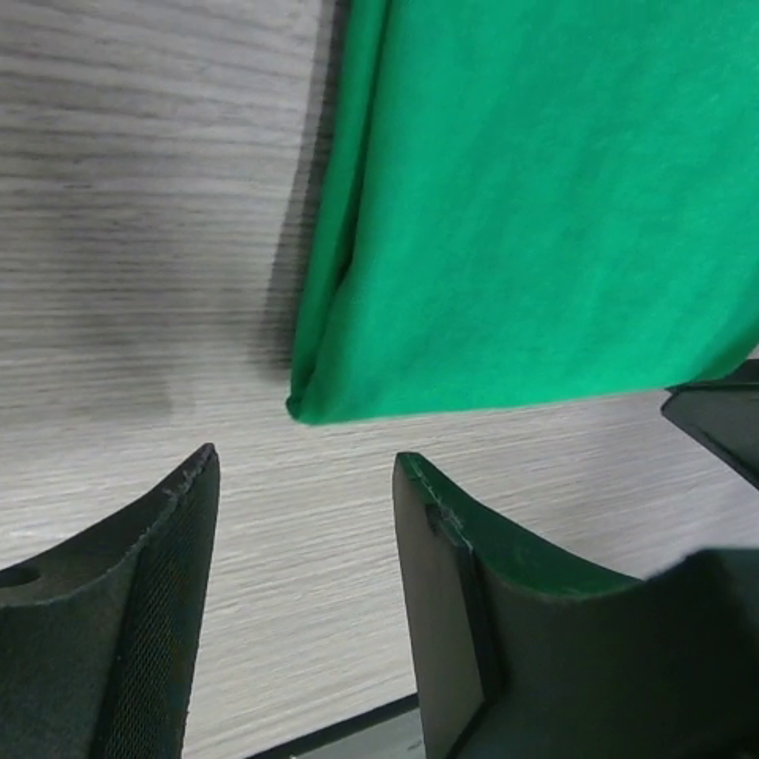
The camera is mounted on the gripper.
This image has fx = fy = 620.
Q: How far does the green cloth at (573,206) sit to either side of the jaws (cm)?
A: 6.7 right
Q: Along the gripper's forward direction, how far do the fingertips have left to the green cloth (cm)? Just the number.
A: 5.3
